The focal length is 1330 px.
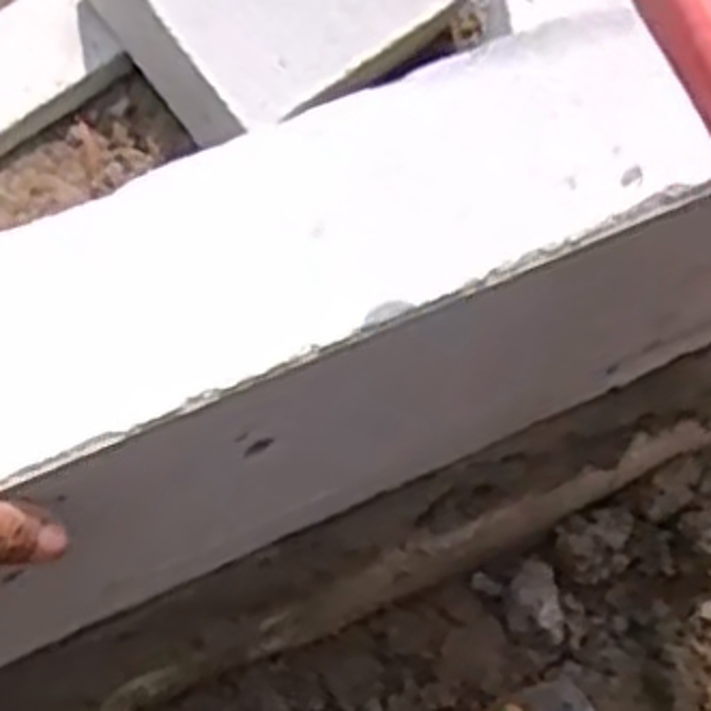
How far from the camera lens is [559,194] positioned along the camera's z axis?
1.721 feet

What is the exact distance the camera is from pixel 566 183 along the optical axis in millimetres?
527

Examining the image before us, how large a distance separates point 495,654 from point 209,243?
1.229 ft

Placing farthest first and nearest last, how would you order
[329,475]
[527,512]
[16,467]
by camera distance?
[527,512]
[329,475]
[16,467]

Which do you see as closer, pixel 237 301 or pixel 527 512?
pixel 237 301

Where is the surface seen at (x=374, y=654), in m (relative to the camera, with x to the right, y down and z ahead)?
(0.011, 0.175, 0.778)

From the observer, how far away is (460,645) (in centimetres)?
77.8

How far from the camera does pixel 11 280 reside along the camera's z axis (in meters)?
0.484

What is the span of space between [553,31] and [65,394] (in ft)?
0.814

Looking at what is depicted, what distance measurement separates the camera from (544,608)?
763 millimetres

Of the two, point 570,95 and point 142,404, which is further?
point 570,95

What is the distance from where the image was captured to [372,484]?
634 mm

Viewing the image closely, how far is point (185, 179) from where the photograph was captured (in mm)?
513

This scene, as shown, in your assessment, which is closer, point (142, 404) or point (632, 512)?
point (142, 404)

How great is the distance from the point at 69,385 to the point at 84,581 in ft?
0.398

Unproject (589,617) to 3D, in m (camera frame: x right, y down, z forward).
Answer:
(0.138, 0.156, 0.803)

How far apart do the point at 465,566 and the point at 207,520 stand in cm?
23.3

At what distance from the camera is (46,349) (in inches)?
18.68

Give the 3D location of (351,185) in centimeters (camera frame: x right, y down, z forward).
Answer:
(-0.2, -6.5, 52.1)

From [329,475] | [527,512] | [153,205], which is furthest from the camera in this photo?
[527,512]

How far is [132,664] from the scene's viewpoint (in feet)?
2.100

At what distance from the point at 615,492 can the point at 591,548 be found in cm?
3.4

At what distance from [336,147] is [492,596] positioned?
355 millimetres
